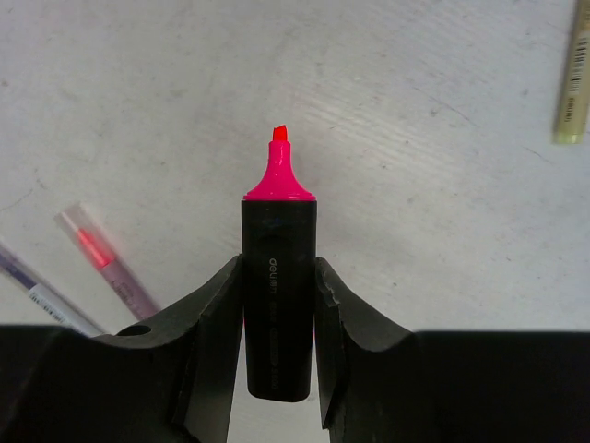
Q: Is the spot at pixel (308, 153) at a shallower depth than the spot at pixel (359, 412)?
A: no
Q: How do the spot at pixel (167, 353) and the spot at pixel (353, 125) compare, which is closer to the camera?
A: The spot at pixel (167, 353), it seems.
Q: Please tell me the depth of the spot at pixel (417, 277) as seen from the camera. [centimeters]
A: I'd estimate 21.0 cm.
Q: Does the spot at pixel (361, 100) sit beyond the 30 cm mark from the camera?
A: no
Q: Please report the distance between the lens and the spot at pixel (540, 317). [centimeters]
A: I'd estimate 21.2 cm.
